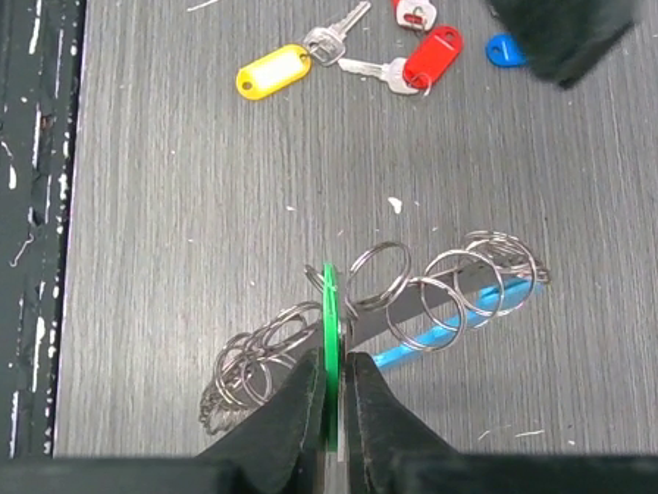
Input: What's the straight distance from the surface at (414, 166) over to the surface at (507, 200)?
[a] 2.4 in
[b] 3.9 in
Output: [a] 2.4 in
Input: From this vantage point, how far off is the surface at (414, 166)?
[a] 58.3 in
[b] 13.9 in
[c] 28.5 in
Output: [b] 13.9 in
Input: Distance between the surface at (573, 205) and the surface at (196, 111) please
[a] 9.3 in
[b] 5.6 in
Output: [a] 9.3 in
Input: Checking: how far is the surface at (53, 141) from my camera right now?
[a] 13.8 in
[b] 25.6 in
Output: [a] 13.8 in
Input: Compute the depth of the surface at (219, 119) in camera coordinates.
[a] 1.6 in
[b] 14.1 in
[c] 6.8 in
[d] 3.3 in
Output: [b] 14.1 in
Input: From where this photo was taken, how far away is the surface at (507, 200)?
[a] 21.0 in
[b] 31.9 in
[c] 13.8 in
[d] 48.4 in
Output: [c] 13.8 in
